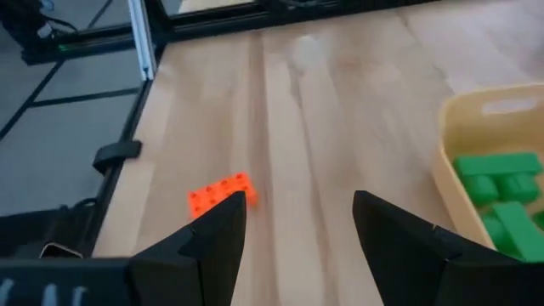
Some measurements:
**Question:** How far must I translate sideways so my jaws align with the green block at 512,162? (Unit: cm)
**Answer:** Right by 18.9cm.

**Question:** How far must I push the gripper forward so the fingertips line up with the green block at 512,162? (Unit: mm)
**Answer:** 114mm.

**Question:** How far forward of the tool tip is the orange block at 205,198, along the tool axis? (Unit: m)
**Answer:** 0.134m.

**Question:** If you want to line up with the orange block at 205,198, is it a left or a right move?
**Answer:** Left.

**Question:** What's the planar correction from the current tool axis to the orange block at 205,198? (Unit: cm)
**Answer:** Left by 7.6cm, down by 7.5cm.

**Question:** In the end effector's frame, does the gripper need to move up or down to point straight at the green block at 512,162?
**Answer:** Down.

